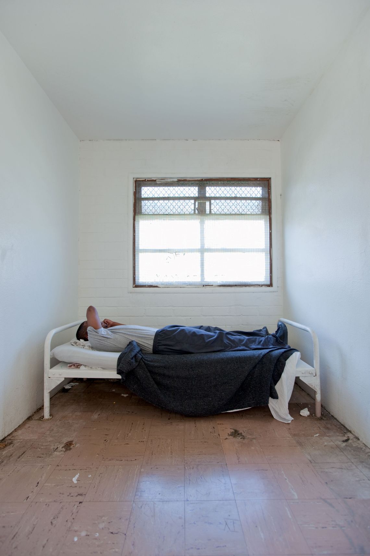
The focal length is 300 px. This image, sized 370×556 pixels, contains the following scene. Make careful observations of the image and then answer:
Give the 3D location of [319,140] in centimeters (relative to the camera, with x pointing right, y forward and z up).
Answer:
(115, 259, 117)

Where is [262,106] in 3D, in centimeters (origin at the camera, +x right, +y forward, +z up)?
(74, 289, 163)

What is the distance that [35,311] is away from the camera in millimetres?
2551

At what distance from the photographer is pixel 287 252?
3.37 metres

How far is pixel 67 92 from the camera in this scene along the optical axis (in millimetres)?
2695

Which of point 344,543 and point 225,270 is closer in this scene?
point 344,543

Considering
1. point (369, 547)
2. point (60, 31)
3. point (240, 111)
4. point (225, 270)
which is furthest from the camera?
point (225, 270)

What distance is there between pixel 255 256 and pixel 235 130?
4.62ft

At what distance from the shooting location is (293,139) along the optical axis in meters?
3.15

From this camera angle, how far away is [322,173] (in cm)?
255

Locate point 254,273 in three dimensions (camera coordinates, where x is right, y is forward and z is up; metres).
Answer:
(0.82, 3.55, 0.05)

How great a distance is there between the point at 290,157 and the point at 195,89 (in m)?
1.27

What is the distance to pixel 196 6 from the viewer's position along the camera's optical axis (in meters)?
1.84

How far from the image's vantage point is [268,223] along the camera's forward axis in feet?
11.7

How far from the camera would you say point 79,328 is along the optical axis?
9.46 ft

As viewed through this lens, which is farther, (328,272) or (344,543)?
(328,272)

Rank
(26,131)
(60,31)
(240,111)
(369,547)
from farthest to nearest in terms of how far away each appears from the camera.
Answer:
(240,111), (26,131), (60,31), (369,547)

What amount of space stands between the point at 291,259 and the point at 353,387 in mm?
1478

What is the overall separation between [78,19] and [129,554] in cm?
288

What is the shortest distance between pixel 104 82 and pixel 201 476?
2973mm

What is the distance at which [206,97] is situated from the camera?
8.94ft

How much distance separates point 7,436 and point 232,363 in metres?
1.69
